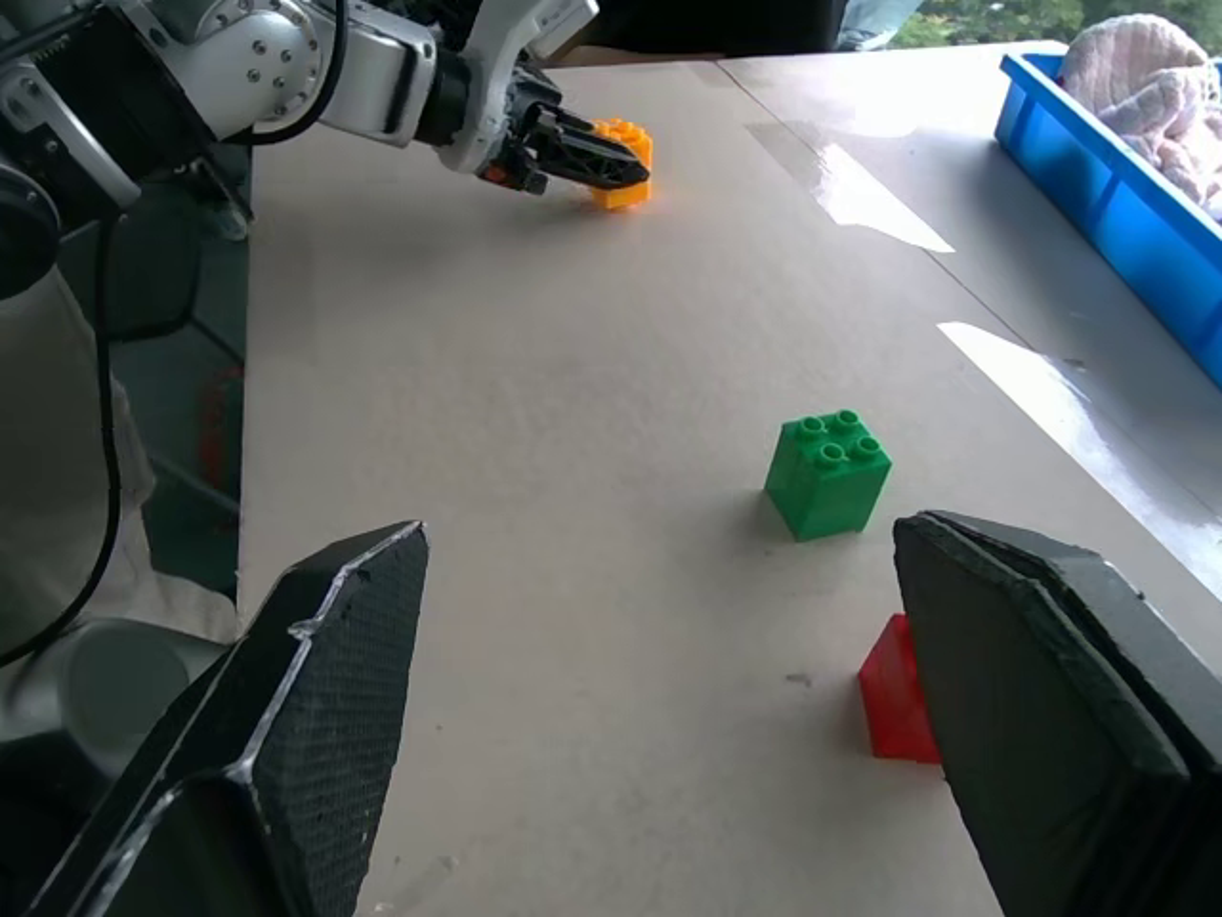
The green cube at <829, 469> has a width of 5.0 cm.
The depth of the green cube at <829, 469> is 27.7 cm.
